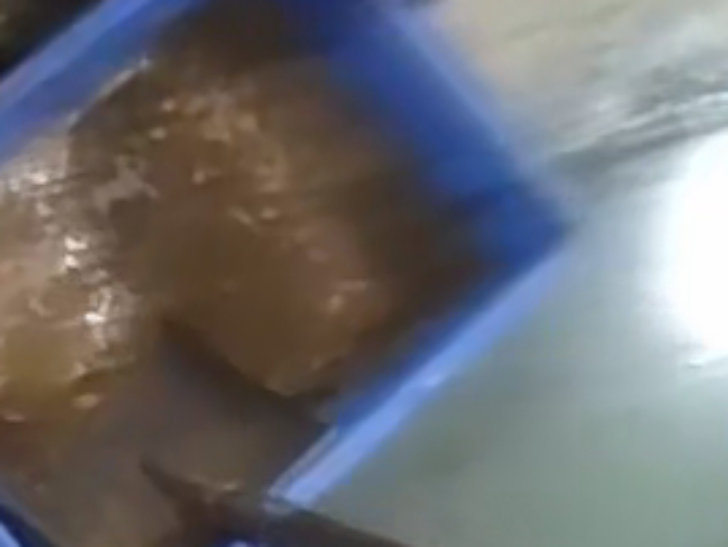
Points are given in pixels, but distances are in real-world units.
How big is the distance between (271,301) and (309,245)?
54 millimetres

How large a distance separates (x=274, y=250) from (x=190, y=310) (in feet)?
0.263

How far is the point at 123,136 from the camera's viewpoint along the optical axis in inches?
51.57

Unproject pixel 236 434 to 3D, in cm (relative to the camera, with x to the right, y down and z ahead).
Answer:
(-9.8, 12.4, 130.1)

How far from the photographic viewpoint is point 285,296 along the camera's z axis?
131.9 cm

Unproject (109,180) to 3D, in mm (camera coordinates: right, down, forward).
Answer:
(-197, -73, 1305)

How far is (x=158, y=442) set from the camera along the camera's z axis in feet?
4.229

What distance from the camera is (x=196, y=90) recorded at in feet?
4.331

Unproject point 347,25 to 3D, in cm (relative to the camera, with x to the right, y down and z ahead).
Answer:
(-1.3, -18.9, 130.4)

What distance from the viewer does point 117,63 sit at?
1.296 m

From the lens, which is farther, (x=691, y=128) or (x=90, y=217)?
(x=691, y=128)

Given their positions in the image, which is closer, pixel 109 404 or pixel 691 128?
pixel 109 404

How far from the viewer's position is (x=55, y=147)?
1.296m

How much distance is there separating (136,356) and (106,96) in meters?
0.202

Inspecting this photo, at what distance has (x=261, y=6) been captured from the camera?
1306 mm

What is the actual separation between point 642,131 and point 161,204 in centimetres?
39.0

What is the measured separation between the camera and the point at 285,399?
1314 millimetres

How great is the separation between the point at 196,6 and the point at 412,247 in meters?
0.248

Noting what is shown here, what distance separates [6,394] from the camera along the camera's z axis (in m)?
1.255

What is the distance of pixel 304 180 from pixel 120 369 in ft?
0.679

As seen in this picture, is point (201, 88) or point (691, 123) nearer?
point (201, 88)
